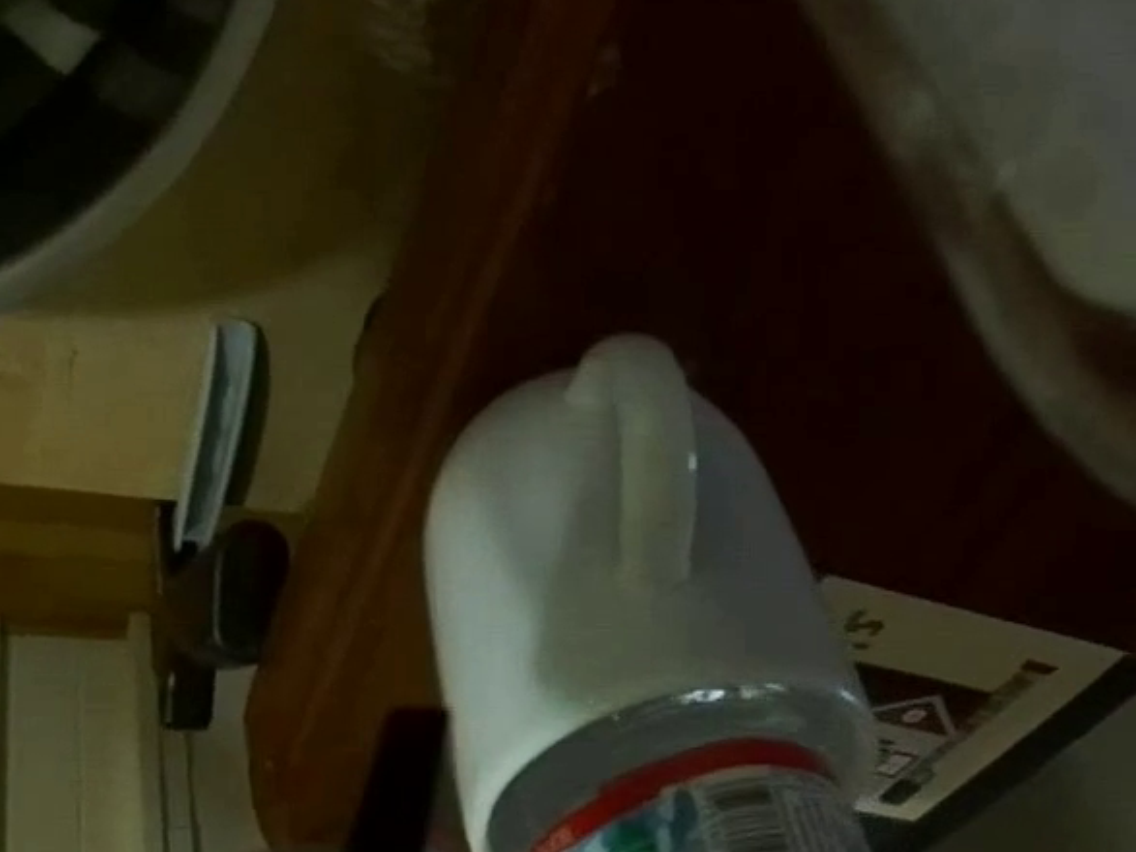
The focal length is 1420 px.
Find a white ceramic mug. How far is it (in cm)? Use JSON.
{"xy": [622, 585], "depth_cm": 25.8}
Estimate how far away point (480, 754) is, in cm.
26.8
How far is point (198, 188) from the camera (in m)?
0.432
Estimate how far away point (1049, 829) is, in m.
2.224
